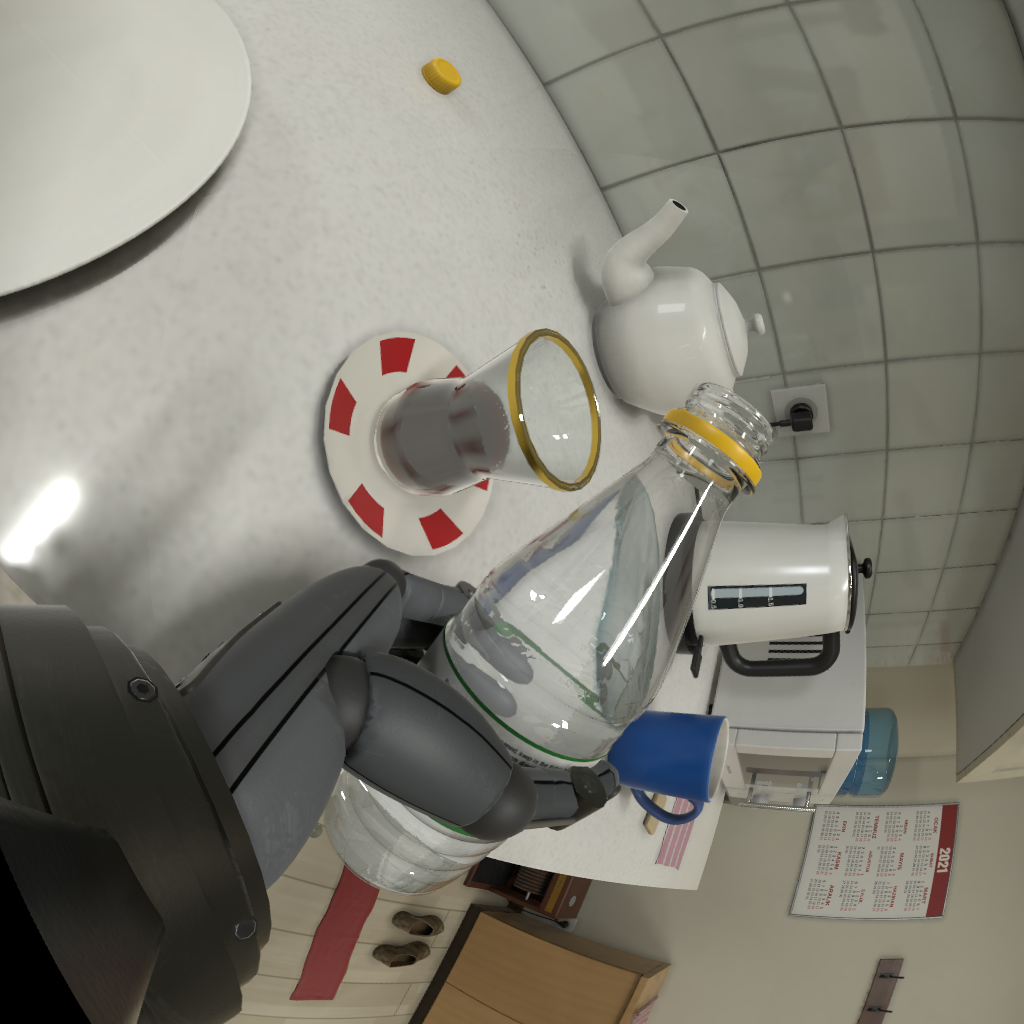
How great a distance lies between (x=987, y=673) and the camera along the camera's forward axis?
533mm

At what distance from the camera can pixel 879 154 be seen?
11.00 inches

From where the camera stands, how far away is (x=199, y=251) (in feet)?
0.420

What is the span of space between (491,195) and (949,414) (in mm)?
664

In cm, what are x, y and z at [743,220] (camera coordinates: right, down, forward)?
(27.2, -34.2, 42.2)

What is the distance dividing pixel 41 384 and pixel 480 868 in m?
1.980

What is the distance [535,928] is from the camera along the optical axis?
1301 mm

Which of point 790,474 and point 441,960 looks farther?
point 441,960

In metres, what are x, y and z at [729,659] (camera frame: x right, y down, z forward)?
(0.283, 0.192, 0.537)

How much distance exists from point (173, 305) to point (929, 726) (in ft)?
6.441

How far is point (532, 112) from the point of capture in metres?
0.349

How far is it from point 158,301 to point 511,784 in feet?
0.597

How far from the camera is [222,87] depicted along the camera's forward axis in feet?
0.352

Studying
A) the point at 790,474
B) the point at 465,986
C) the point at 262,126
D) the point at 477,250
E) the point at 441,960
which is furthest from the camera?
the point at 441,960

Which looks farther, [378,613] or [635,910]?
[635,910]

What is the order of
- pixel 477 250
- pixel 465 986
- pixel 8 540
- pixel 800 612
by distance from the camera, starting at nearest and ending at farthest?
pixel 8 540
pixel 477 250
pixel 800 612
pixel 465 986

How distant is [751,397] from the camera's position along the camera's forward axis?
591 mm

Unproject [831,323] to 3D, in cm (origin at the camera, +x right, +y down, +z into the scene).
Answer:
(40.6, -23.9, 45.8)

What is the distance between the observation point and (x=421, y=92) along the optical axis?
0.224 metres

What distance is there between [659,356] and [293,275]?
10.73 inches

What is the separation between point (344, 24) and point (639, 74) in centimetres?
34.2

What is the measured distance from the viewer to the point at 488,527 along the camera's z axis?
25.8 centimetres

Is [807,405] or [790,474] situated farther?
[790,474]
